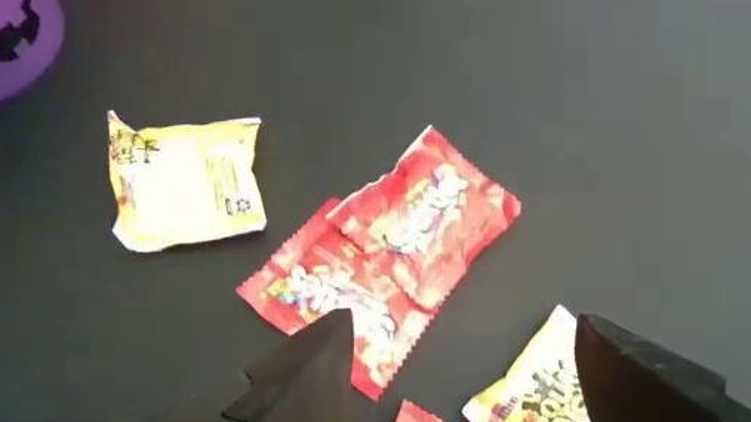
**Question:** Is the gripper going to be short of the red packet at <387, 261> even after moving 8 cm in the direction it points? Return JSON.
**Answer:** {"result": true}

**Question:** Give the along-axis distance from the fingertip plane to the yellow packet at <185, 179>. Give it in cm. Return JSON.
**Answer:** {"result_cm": 13.8}

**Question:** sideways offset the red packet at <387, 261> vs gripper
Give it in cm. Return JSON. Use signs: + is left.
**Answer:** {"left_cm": 3.1}

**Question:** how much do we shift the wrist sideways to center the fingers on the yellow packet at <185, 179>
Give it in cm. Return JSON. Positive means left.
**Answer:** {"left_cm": 13.1}

